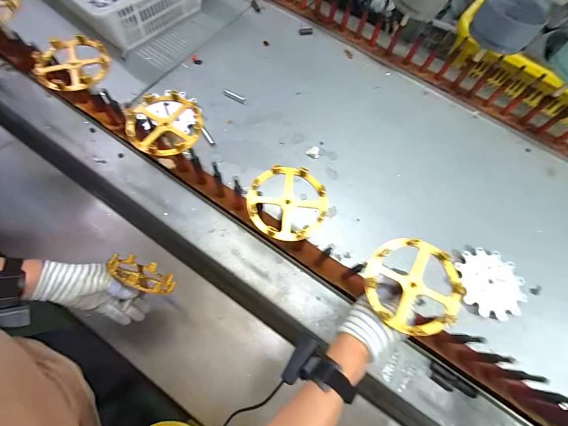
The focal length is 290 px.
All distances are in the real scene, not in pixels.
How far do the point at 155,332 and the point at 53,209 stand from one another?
0.45 meters

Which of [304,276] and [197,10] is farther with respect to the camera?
[197,10]

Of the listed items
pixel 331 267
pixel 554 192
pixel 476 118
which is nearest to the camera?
pixel 331 267

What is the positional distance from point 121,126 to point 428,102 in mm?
822

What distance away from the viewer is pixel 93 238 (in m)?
0.78

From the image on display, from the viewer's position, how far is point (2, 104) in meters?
0.72

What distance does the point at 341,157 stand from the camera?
0.73 metres

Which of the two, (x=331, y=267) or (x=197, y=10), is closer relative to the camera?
(x=331, y=267)

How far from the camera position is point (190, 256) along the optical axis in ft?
2.53

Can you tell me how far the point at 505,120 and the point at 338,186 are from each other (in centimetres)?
51.8

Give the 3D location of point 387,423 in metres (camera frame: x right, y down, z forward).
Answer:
(0.235, 0.476, 0.655)

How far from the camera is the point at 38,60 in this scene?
0.53 metres

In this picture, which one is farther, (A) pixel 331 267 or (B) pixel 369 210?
(B) pixel 369 210

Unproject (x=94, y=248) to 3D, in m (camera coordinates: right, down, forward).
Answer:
(-0.506, 0.094, 0.772)

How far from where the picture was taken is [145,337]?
0.70 metres

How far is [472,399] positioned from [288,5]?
1108 mm

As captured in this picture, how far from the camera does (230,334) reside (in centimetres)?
71.0

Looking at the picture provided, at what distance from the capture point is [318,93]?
0.80 m

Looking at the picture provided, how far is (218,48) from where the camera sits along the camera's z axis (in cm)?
85.2

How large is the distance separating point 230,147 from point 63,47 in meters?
0.36

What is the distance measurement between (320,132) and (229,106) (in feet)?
0.81

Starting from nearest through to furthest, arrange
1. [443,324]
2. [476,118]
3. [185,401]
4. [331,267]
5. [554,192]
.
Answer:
[443,324], [331,267], [185,401], [554,192], [476,118]

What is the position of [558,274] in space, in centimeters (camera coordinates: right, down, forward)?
(62.2, 13.9, 65.6)
